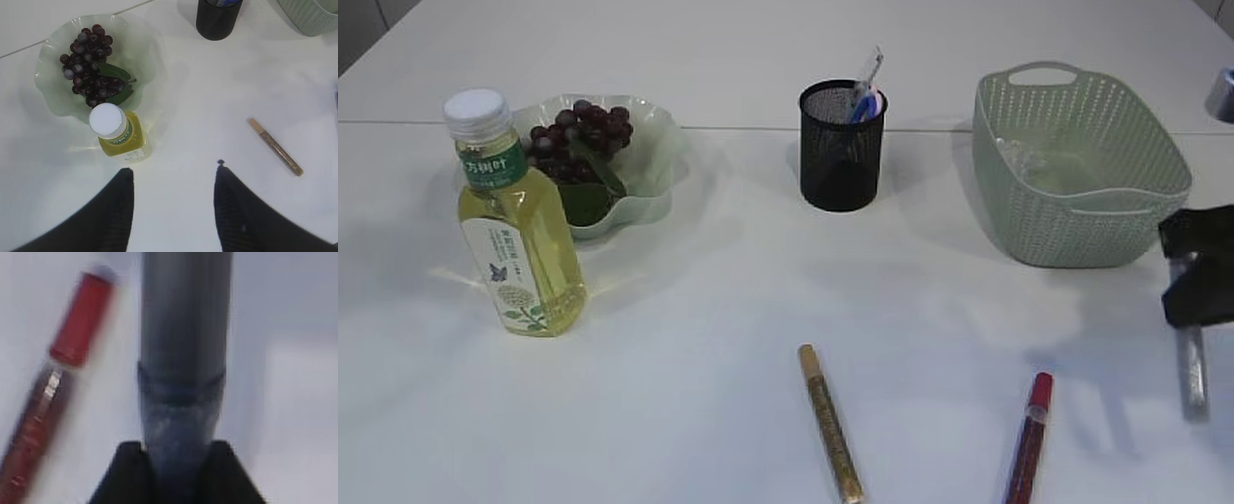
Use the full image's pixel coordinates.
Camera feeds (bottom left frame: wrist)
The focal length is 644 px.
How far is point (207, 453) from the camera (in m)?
0.11
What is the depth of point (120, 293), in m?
0.24
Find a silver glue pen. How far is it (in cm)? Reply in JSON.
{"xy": [186, 318], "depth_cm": 8.9}
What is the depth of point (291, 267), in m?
0.22
